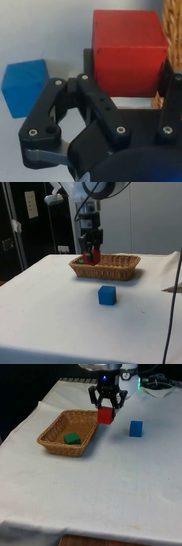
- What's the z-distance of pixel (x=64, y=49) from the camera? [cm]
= 38.4
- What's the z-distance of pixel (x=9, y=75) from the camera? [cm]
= 37.4
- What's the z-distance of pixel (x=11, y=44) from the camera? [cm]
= 37.7
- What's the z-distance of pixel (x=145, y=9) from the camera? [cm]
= 35.7
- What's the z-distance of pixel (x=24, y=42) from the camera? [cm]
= 37.6
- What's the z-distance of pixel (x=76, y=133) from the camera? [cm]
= 47.5
